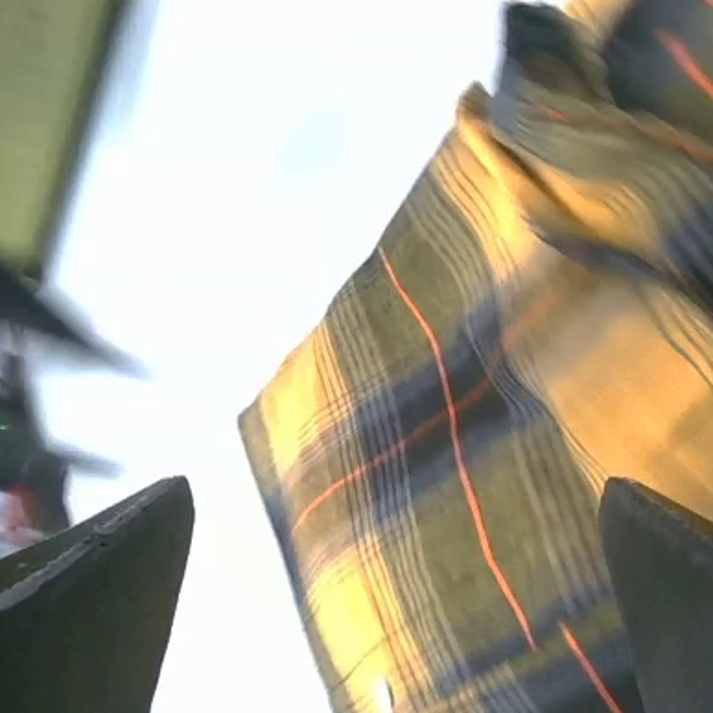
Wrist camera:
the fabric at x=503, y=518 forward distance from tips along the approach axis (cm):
3.8
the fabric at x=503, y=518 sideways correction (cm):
3.7 right
